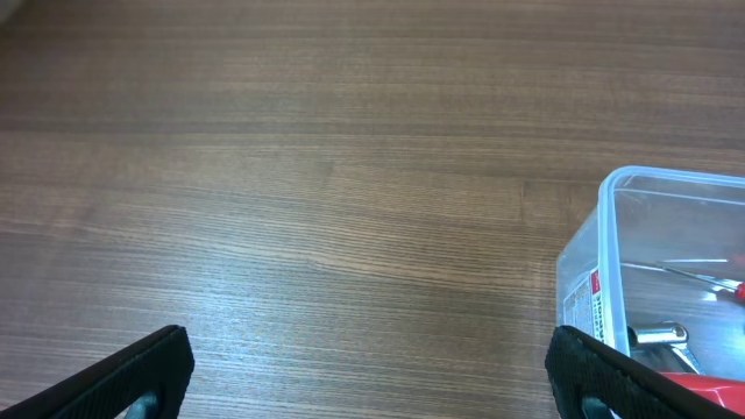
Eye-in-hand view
- the container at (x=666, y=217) distance from fingertips: 8.6 inches
